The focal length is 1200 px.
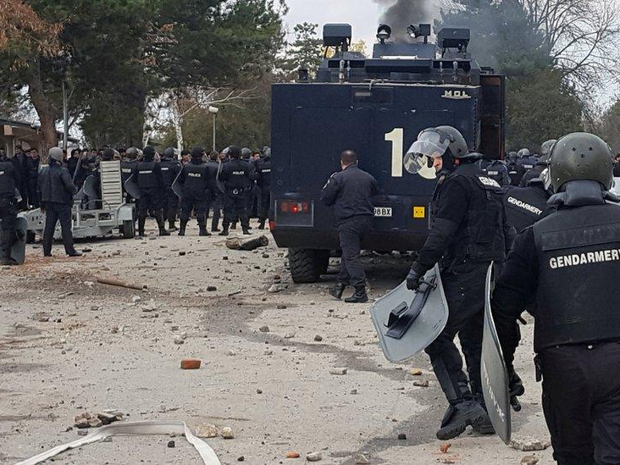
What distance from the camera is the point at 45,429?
7.69m

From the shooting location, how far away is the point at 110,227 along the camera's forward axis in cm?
2475

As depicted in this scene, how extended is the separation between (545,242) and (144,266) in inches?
578

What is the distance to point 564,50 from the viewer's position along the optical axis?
5862 cm

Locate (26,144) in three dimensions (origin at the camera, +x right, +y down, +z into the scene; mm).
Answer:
(-11648, -3623, 49673)

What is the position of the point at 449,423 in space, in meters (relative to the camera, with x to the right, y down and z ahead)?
(0.85, 1.17, 7.34)

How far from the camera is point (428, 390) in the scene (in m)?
8.90

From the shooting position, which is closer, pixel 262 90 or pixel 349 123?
pixel 349 123

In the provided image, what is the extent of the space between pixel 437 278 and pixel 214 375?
2.78m

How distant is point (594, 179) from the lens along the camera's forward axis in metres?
5.01

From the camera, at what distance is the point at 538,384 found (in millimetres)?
9159

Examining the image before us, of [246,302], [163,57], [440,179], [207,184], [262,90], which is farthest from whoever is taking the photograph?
[262,90]

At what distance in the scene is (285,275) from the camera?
57.3 ft

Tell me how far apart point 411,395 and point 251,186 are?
58.1 ft

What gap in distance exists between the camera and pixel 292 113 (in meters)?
15.1

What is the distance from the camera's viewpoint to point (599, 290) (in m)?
4.81

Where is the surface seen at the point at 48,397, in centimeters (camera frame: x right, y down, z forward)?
(-190, 120, 879)

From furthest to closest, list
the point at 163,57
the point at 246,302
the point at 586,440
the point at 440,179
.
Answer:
the point at 163,57
the point at 246,302
the point at 440,179
the point at 586,440

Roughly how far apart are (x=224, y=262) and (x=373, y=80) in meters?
5.04

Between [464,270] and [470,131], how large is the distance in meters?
7.27

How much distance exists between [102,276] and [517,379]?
39.0 feet

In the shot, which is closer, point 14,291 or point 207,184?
point 14,291
